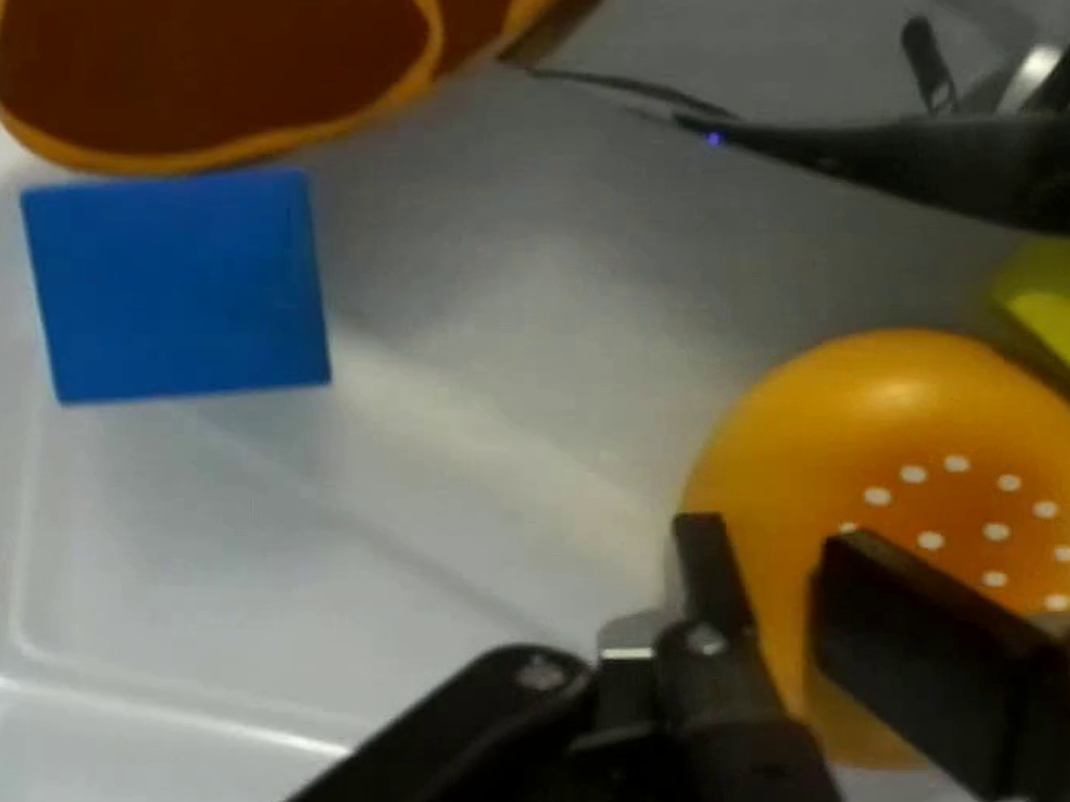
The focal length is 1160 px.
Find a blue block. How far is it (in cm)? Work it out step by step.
Position in the image: (178, 295)
Opposite edges: (38, 297), (317, 274)
Span in pixels = √((317 − 38)² + (297 − 274)²) = 280 px
Actual span ≈ 3.8 cm
Depth = focal length × actual span ÷ span in pixels = 1160 × 3.8 ÷ 280 = 15.7 cm
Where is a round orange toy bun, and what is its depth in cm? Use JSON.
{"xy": [900, 437], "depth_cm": 15.8}
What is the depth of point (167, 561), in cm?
20.1
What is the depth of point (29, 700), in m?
0.212
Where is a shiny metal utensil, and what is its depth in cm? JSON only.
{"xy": [1034, 51], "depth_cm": 15.2}
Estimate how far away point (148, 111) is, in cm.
15.5
